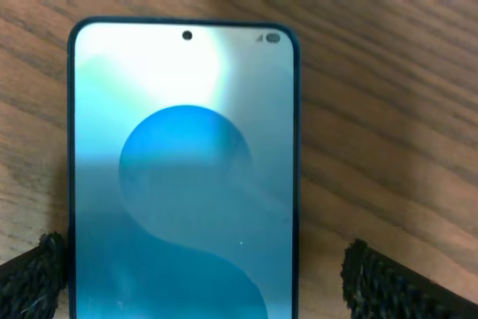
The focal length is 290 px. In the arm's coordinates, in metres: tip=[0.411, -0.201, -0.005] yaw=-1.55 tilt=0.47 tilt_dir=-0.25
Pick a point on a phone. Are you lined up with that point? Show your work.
Phone: pixel (184, 177)
Spot straight below the gripper: (203, 261)
Gap right in the image ≈ -0.007 m
Gap up in the image ≈ 0.028 m
Image right, in the arm's axes = (cos(yaw), sin(yaw)) = (cos(-1.55), sin(-1.55)) = (0.021, -1.000)
Image up, in the arm's axes = (-sin(yaw), cos(yaw)) = (1.000, 0.021)
Move = gap right × image right + gap up × image up = -0.007 × (0.021, -1.000) + 0.028 × (1.000, 0.021) = (0.028, 0.008) m
New position = tip + move = (0.411, -0.201) + (0.028, 0.008) = (0.439, -0.193) m
Distance to move = √(0.028² + 0.008²) = 0.029 m
Lined up (within 0.02 m)? 0.029 ≥ 0.02, so no
